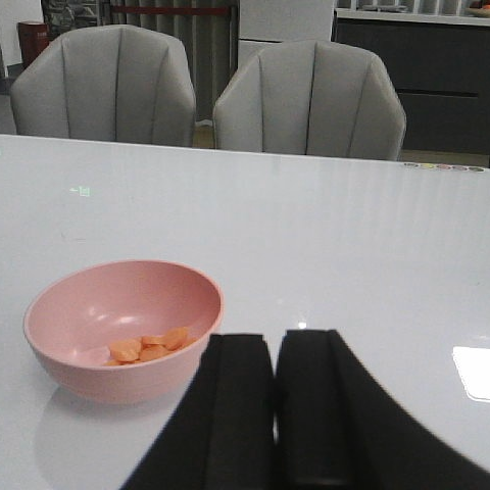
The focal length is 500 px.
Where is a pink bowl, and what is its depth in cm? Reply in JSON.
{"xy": [105, 303], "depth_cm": 41.1}
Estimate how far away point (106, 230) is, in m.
0.600
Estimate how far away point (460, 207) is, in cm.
72.3
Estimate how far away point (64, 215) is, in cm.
63.0
